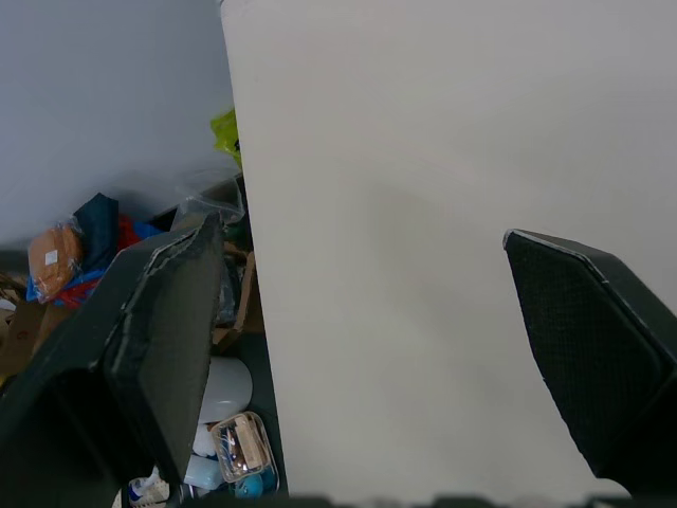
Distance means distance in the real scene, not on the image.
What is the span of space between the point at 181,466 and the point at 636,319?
0.243 ft

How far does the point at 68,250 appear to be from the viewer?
0.977 metres

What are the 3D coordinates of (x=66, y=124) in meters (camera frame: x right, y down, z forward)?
(-0.530, -0.250, 0.798)

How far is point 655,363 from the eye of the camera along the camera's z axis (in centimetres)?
5.6

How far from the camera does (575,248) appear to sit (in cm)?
7.7

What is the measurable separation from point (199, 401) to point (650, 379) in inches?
2.85

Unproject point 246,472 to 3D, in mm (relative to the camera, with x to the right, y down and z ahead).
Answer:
(-200, 476, 896)

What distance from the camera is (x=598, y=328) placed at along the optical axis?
0.066 meters

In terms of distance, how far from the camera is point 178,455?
6.7 cm

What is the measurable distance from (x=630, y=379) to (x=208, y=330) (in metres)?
0.073

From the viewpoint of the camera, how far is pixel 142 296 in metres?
0.060

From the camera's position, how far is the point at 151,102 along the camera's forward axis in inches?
30.96

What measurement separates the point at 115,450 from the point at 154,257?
0.029m

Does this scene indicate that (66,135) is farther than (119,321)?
Yes

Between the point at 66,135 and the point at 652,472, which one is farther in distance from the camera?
the point at 66,135

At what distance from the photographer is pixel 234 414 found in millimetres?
930

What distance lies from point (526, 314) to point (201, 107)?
832 millimetres

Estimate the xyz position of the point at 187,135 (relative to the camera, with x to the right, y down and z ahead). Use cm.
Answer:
(-30.9, -23.9, 84.5)

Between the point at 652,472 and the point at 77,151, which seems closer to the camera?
the point at 652,472

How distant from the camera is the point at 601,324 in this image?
0.216 ft
